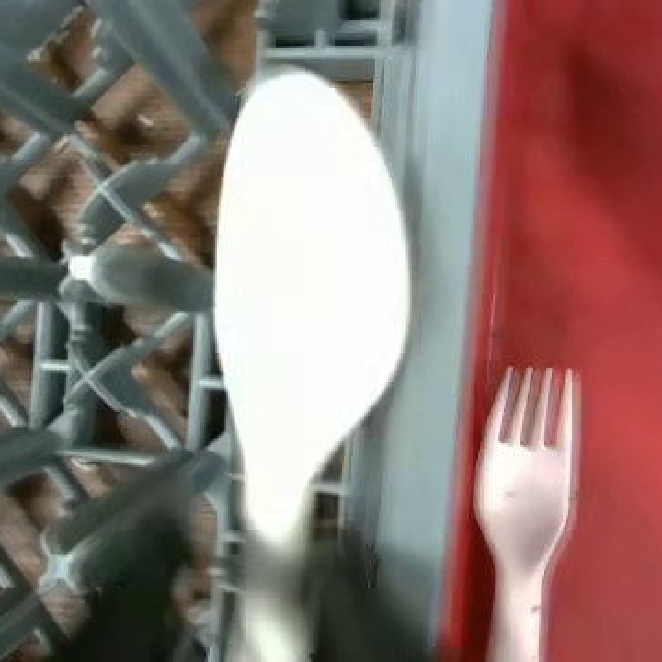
Where is the white plastic spoon at [313, 315] relative to my fingertips, in my own frame? Use a full sentence. Answer: The displacement from the fingertips to the white plastic spoon at [313, 315] in the end-effector frame is 10 millimeters to the right, 37 millimeters up and 6 millimeters forward.
